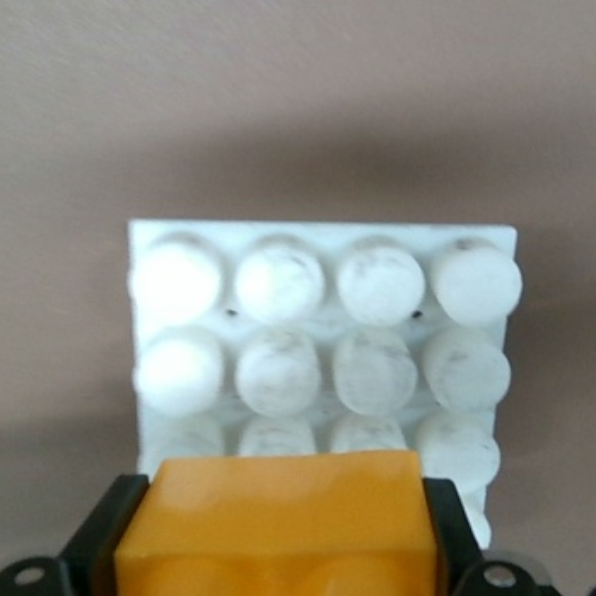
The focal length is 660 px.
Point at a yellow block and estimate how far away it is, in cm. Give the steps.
Location: (265, 557)
Edge pixels: (116, 555), (434, 555)
Apparent span = 434 − 116 = 318 px
True span ≈ 6.0 cm
Distance = focal length × true span / apparent span = 660 × 6.0 / 318 = 12.5 cm
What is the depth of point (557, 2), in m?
0.211
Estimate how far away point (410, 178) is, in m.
0.223
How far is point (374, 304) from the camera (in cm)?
21.2
